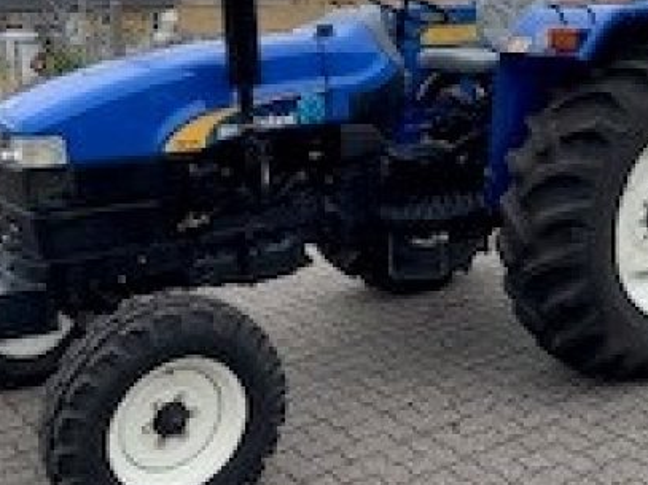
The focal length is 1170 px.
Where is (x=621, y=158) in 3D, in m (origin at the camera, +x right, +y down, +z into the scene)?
(1.06, -0.30, 4.12)

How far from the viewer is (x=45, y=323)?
12.6 ft

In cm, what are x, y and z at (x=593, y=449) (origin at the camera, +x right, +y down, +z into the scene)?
(91, 70, 398)

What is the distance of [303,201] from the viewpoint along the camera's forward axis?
167 inches

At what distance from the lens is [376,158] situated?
4.31 m

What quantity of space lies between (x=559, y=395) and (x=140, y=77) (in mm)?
1986

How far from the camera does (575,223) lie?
4.03m

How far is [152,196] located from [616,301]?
1.69m

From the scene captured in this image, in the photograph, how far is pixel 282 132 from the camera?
400cm

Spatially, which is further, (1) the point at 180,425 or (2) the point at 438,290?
(2) the point at 438,290

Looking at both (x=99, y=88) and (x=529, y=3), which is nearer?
(x=99, y=88)

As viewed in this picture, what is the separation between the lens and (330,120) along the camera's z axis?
4.07m

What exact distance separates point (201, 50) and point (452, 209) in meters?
1.24

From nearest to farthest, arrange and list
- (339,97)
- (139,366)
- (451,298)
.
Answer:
(139,366), (339,97), (451,298)

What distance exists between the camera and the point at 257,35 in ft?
11.8

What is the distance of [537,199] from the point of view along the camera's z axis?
4054mm

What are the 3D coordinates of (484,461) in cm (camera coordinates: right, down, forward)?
(53, 73, 392)

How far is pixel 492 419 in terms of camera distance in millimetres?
4273

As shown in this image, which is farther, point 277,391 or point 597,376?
point 597,376

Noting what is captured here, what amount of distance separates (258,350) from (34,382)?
63.1 inches

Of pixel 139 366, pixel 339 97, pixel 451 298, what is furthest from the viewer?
pixel 451 298

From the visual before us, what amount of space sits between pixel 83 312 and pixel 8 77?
1683cm

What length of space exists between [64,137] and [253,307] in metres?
2.35
